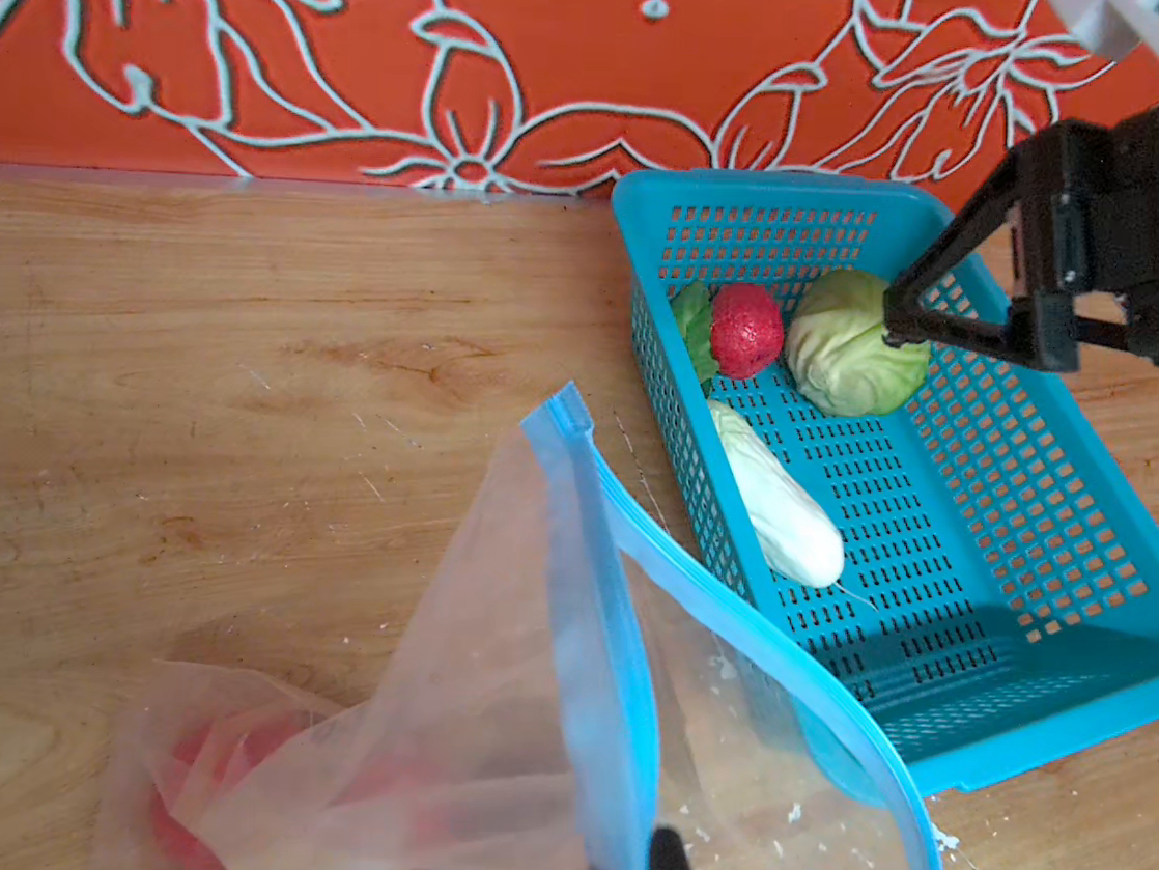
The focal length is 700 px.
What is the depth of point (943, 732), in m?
0.335
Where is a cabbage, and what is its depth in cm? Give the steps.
Location: (854, 374)
Opposite edges: (808, 288), (895, 409)
Size in the image = √((895 - 808)² + (409 - 288)²) = 149 px
Real size ≈ 9.7 cm
Distance = focal length · real size / size in the image = 700 · 9.7 / 149 = 45.6 cm
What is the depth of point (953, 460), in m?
0.496
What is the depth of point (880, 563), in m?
0.465
